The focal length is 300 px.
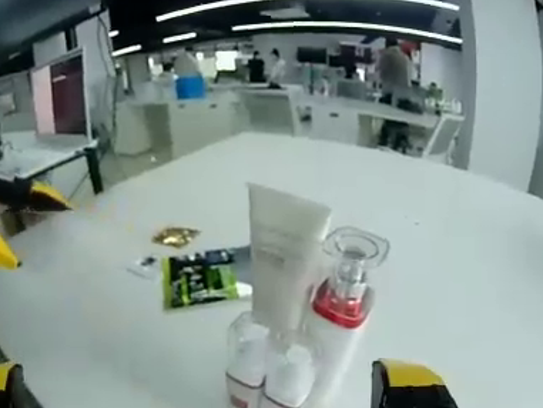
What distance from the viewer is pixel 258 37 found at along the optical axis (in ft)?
15.56

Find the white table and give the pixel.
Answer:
(488,304)

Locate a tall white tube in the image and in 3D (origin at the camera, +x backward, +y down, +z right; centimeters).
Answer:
(285, 251), at (-19.2, 3.0, 0.9)

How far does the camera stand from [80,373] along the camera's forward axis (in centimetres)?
22.9

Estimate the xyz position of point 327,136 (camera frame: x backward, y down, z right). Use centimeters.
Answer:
(-244.2, -55.6, 47.4)

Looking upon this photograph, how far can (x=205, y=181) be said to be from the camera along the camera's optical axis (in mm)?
737

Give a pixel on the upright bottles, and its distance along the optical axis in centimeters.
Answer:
[295, 304], 19.9 centimeters

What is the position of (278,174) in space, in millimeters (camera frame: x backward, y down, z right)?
(-791, -76, 20)

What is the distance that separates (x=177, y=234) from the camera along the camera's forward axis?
50.1 centimetres

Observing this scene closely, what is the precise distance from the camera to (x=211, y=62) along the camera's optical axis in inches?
186.33

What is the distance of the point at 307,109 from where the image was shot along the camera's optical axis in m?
2.49

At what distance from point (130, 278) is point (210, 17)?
17.254 feet

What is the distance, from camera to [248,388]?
6.72 inches

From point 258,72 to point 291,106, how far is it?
323.2 centimetres

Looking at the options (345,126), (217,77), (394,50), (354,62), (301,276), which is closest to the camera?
(301,276)

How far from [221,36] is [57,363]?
5.37 metres

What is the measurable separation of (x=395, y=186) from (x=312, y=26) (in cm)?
475.0

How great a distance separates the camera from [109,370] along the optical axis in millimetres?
241

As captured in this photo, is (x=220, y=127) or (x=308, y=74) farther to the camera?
(x=308, y=74)

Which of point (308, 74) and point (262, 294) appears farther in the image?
point (308, 74)
